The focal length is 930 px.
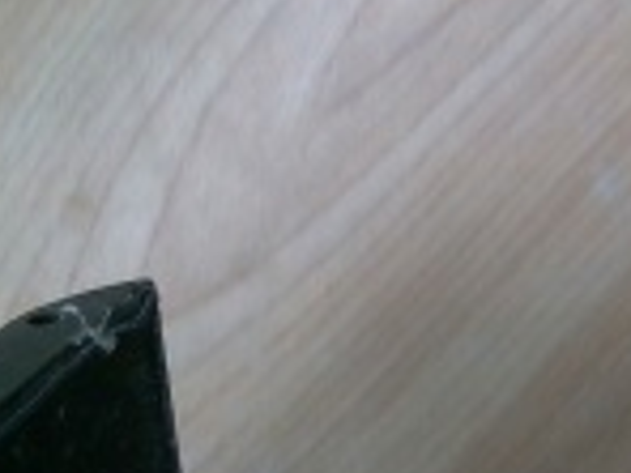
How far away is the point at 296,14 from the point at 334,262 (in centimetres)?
3.4

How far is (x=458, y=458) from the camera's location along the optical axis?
0.434ft

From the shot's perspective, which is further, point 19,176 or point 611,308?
point 19,176

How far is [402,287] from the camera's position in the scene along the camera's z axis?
13.2 cm

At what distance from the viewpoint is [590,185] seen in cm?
12.3

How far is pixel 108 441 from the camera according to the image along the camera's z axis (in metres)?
0.082

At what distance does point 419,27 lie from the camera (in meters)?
0.128

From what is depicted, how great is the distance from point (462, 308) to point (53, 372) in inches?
2.59

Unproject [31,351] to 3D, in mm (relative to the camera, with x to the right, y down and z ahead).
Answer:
(-22, 9, 81)

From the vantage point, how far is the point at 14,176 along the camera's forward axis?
14.6cm

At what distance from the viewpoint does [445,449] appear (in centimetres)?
13.3

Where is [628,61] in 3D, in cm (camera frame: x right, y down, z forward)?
(4.2, -2.4, 12.0)

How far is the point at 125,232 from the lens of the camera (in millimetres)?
142

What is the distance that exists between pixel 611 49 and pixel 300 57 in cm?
4.3

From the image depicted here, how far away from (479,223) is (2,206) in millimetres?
69

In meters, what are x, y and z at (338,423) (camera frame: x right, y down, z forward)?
(0.004, 0.027, 0.137)

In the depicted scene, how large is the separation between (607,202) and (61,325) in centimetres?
7.2

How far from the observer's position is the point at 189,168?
13.9 centimetres
